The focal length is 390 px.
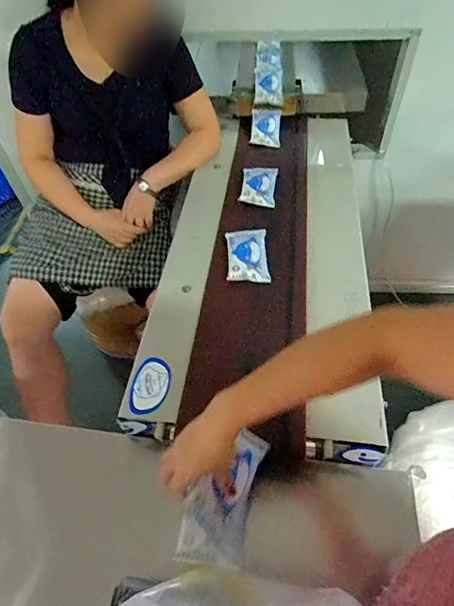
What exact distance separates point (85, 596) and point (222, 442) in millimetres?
457

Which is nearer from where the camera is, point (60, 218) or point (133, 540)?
point (133, 540)

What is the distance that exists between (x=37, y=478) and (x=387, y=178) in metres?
1.30

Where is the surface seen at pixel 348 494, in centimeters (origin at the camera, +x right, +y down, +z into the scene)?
(20.5, 32.2, 64.9)

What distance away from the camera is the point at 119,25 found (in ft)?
2.86

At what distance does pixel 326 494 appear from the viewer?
65.8 centimetres

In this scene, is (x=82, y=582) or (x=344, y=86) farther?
(x=344, y=86)

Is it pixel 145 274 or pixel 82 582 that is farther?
pixel 145 274

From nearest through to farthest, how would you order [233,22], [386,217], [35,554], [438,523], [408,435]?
[35,554] < [438,523] < [408,435] < [233,22] < [386,217]

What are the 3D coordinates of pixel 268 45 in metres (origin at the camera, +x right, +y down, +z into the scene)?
(0.119, -0.742, 1.111)

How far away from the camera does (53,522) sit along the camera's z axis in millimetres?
672

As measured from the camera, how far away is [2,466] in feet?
2.16

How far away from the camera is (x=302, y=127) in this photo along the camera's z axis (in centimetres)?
101.9

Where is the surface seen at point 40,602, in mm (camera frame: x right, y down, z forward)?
(-301, 483, 622)

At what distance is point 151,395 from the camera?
2.058 ft

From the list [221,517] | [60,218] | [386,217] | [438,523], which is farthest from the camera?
[386,217]

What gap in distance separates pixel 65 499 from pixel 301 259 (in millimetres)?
635

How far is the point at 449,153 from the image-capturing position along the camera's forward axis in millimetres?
1197

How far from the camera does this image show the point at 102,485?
71.8 centimetres

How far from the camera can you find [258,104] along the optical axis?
104.7 centimetres

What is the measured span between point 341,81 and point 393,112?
173mm

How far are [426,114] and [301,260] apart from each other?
2.110 feet

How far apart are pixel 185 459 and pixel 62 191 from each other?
810 mm
